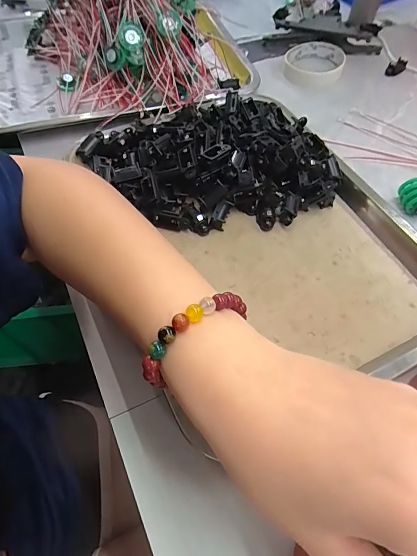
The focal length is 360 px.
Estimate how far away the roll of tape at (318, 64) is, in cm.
50.6
